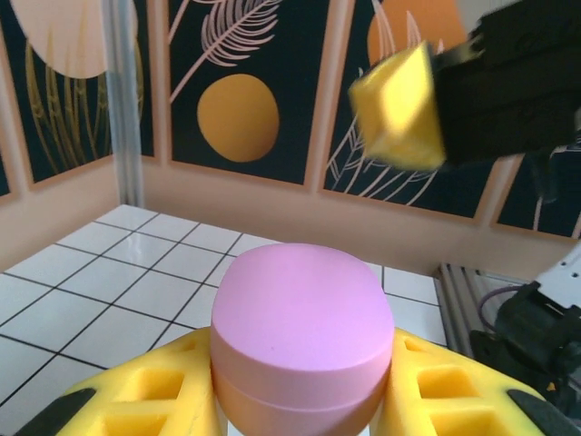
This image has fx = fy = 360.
How far is the surface at column 405, row 35 from the surface at column 192, row 22?
39.7 centimetres
Estimate the real-world distance between the surface at column 209, row 118 and the surface at column 539, row 73.
67.6 centimetres
The surface at column 192, row 22 or the surface at column 390, row 359: which one is farther away from the camera?
The surface at column 192, row 22
